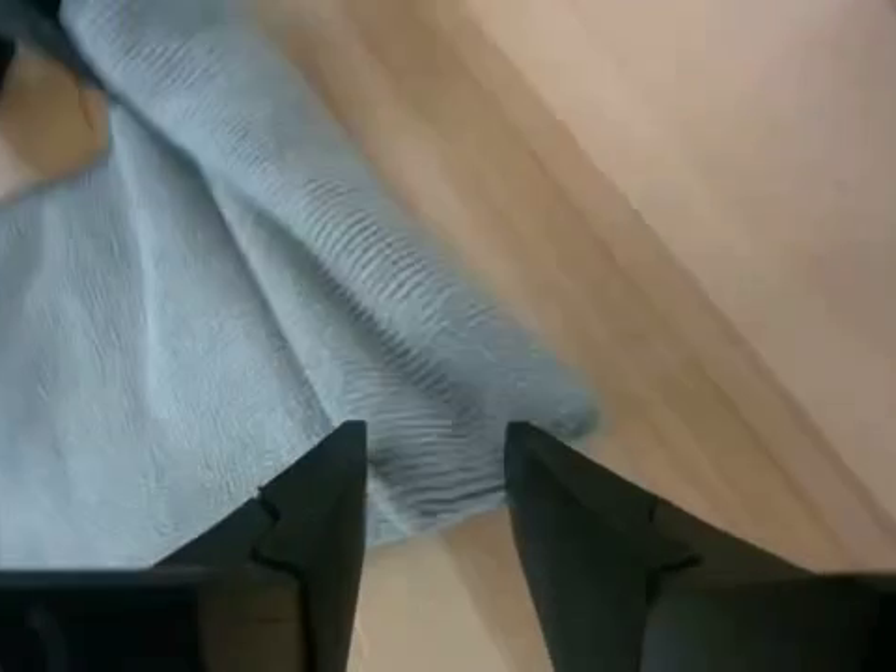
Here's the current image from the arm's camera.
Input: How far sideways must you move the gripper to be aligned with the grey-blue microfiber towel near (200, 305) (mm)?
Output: 60 left
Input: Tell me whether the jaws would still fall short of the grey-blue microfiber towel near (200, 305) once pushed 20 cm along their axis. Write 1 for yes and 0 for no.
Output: 0
